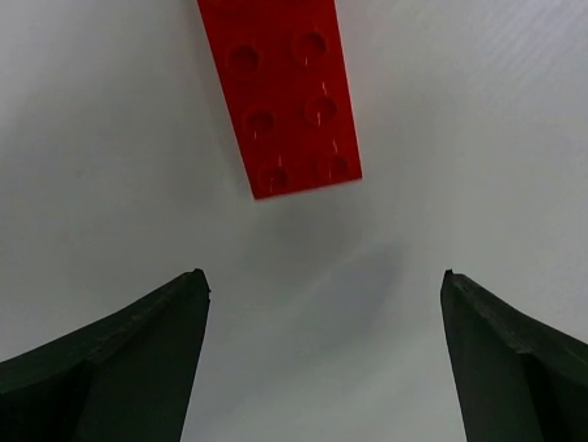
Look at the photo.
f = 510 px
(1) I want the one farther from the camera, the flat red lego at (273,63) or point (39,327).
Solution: That's point (39,327).
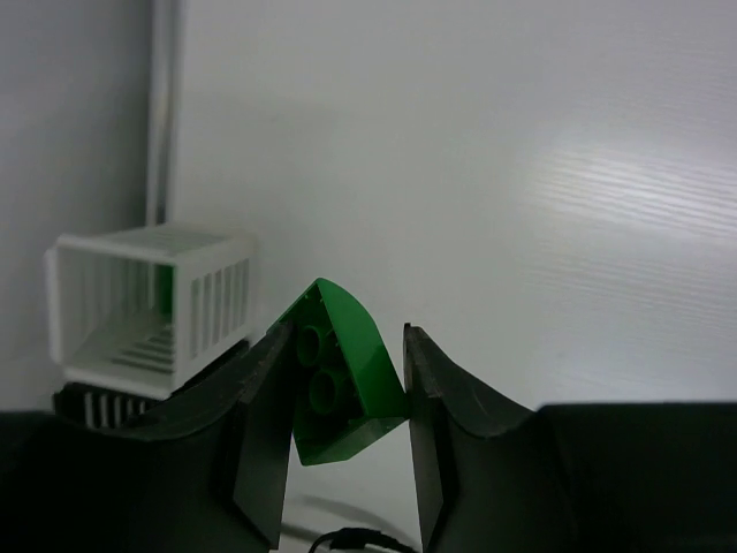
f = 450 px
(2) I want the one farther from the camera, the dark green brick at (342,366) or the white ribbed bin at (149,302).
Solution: That's the white ribbed bin.
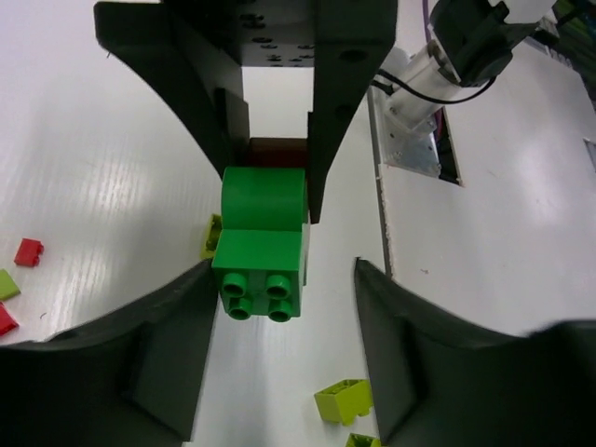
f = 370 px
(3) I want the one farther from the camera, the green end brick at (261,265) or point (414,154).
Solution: That's point (414,154).
